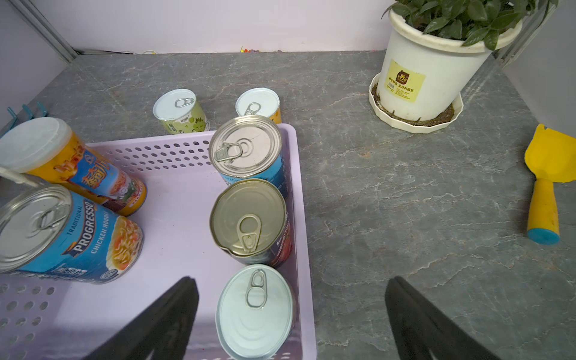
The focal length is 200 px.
Q: how far left right up down to get on the shallow lilac perforated plastic basket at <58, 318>
In cm, please. No need to be exact. Number only. Use signs: + is right and up.
A: (-29, -18)
Q: Distance from the end of the fingers to the short pale-lidded tin at <249, 216>, please. In cm, please. No need to be exact. Number only.
A: 11
Q: The shallow lilac perforated plastic basket — how far ahead of the fingertips along the approach axis? In cm, please. No need to be exact. Number only.
A: 9
